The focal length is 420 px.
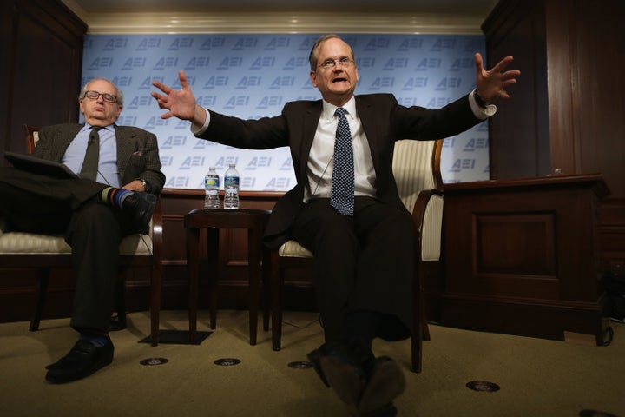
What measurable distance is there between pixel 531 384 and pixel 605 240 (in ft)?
6.71

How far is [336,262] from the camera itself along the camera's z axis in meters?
1.24

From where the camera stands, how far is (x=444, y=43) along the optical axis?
12.8 feet

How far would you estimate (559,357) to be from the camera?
1691mm

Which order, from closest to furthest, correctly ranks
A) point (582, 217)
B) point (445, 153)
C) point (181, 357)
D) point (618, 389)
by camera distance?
point (618, 389), point (181, 357), point (582, 217), point (445, 153)

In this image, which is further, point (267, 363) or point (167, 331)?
point (167, 331)

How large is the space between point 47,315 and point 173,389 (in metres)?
1.66

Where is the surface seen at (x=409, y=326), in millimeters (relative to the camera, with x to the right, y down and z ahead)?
(251, 306, 1097)

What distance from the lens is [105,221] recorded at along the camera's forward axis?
1524mm

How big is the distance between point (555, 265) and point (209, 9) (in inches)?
138

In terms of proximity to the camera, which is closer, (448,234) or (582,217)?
(582,217)

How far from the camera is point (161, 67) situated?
13.0ft

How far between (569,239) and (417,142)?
0.86 meters

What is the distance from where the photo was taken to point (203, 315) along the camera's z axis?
2.61 metres

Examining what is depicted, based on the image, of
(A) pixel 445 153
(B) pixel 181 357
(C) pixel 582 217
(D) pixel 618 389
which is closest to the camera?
(D) pixel 618 389

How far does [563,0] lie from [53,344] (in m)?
3.78

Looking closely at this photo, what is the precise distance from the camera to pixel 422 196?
184 centimetres

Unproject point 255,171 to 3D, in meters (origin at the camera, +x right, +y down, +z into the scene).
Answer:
(-0.51, -0.33, 3.79)

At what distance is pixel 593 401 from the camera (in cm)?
119

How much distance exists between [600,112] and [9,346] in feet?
12.1

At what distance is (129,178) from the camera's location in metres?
2.07

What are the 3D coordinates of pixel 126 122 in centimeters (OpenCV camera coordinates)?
(-172, -80, 389)

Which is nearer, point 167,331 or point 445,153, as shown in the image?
point 167,331
